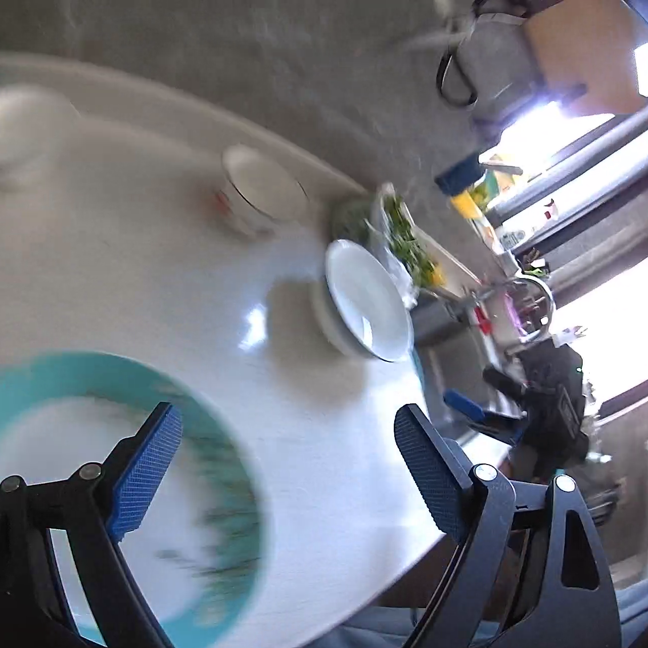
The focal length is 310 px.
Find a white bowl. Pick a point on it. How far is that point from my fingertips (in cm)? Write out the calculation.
Where the fingertips would meet: pixel (290, 412), depth ≈ 13.1 cm
White bowl: pixel (368, 302), depth ≈ 41.9 cm
Forward = object depth - fingertip depth = 41.9 - 13.1 = 28.8 cm
Right of the fingertips ≈ 10.5 cm
Down from the fingertips ≈ -7.4 cm
Straight-line distance = √(forward² + right² + down²) = √(28.8² + 10.5² + (-7.4)²) = 31.5 cm
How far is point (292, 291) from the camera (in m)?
0.360
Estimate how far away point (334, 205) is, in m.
0.498
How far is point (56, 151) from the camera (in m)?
0.210
